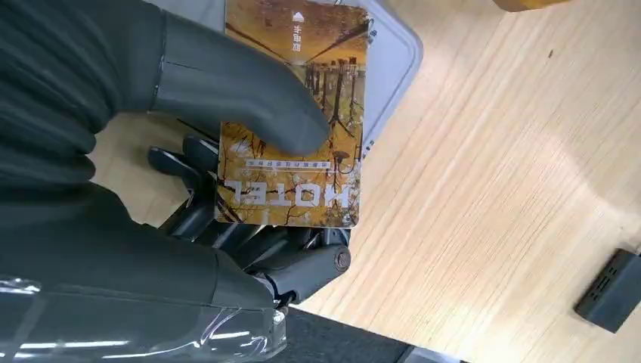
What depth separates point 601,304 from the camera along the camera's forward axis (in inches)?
10.79

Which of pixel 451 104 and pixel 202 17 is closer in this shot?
pixel 202 17

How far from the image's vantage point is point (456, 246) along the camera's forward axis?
214mm

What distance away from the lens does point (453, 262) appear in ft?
0.713

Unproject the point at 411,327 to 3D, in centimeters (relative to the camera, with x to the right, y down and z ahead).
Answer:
(6.3, 10.0, 22.6)

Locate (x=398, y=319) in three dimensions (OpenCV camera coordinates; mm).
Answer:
(52, 91, 219)

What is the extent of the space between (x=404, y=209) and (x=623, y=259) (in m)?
0.221

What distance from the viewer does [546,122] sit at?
202 mm

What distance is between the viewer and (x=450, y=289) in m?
0.225

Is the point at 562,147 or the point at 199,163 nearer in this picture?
the point at 199,163

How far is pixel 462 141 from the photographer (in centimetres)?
18.8

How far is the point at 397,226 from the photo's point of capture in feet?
0.635

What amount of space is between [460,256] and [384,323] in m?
0.068

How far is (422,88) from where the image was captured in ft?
0.557

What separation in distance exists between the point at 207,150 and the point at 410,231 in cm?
12.7

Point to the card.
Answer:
(290, 195)

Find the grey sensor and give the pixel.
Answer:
(397, 57)

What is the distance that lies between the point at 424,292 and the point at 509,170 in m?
0.096
